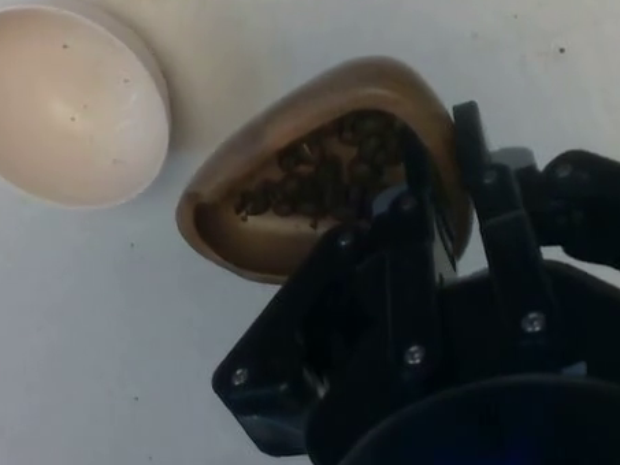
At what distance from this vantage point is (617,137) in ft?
1.557

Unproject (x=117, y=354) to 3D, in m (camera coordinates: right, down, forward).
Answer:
(-0.144, 0.092, 0.627)

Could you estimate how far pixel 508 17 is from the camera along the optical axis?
0.446 m

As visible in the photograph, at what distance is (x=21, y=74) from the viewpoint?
1.617ft

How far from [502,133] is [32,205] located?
306 mm

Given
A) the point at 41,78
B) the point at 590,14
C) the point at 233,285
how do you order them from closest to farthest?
the point at 590,14 → the point at 41,78 → the point at 233,285

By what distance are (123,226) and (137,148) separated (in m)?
0.077

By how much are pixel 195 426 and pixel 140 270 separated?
153mm

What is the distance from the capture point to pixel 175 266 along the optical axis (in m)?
0.572

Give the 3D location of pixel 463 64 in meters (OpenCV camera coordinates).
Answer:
(0.085, -0.093, 0.464)

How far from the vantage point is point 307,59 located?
475mm

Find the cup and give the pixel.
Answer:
(267, 216)

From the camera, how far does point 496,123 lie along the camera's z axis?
48.0cm

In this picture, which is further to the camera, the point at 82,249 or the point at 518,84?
the point at 82,249

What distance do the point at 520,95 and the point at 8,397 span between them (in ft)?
1.497

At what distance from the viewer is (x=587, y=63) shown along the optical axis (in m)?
0.453

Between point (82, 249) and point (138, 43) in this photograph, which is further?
point (82, 249)

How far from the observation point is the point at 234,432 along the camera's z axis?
2.156 feet
